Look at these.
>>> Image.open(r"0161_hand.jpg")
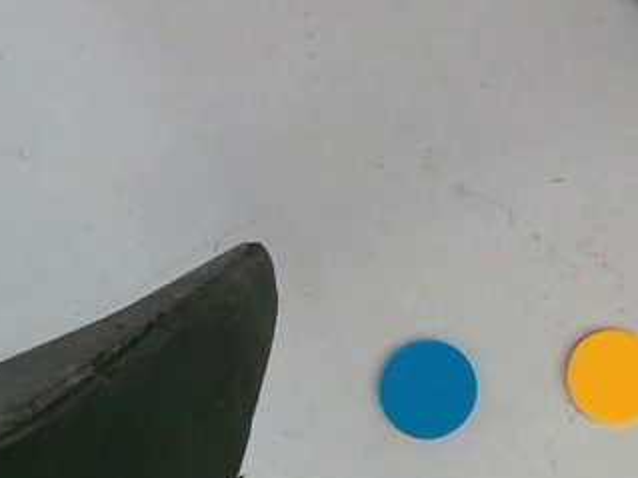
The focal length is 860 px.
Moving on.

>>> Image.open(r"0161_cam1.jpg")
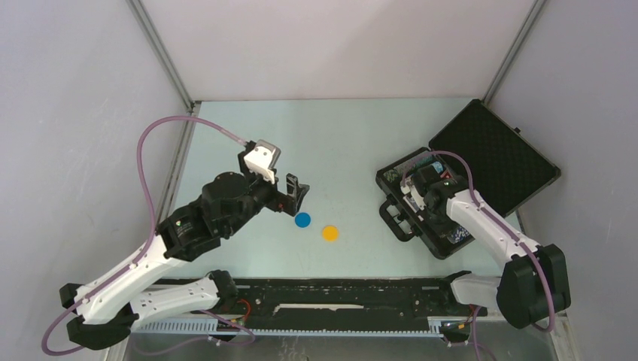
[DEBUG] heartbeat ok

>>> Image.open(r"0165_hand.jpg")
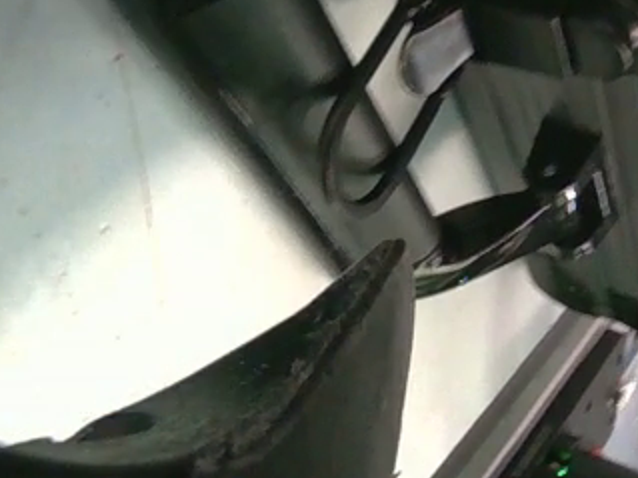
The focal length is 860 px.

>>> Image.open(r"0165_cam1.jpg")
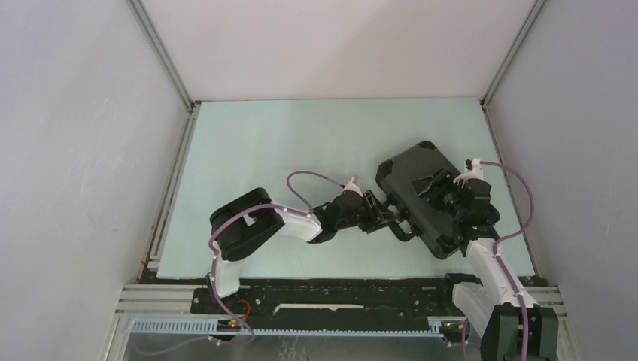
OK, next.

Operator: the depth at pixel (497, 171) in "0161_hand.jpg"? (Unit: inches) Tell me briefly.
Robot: Around 19.4 inches.
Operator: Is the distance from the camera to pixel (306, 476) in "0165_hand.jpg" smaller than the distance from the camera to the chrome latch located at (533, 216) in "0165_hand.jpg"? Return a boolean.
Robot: True
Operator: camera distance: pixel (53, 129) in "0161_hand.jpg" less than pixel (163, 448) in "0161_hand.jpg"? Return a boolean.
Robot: False
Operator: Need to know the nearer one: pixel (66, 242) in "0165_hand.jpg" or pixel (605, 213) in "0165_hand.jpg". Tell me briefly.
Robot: It looks like pixel (66, 242) in "0165_hand.jpg" is nearer.
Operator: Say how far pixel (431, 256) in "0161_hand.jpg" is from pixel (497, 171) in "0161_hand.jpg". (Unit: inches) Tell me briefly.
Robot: approx 2.5 inches
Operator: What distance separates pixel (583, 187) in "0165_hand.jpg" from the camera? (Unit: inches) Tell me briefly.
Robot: Around 8.0 inches.
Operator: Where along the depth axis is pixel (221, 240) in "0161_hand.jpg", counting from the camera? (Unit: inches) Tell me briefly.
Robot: Its depth is about 19.7 inches.
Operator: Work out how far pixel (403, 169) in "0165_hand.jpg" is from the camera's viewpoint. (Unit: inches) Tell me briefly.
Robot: Maybe 6.8 inches.
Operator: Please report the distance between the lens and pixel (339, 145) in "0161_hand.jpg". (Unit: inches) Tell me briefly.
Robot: About 20.1 inches from the camera.
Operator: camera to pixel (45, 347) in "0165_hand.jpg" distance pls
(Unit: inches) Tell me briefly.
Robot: It's 6.0 inches away.
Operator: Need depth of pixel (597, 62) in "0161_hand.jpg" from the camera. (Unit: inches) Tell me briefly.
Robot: Maybe 19.9 inches.
